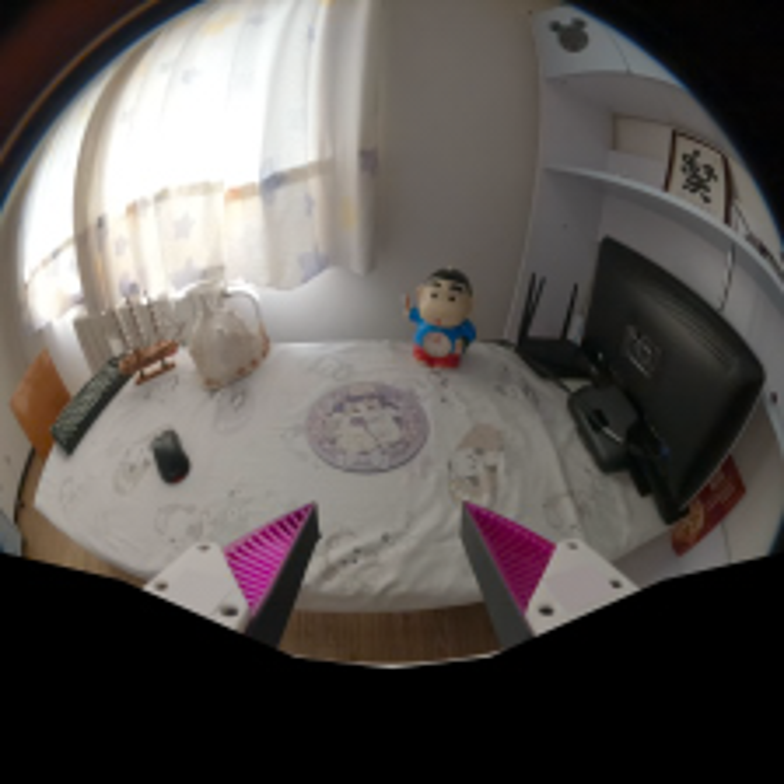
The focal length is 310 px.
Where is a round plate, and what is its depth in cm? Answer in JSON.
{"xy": [365, 428], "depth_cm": 55.5}
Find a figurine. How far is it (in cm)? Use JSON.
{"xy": [446, 299], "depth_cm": 58.8}
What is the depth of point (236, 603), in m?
0.06
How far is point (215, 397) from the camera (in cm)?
58.2
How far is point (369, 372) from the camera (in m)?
0.68
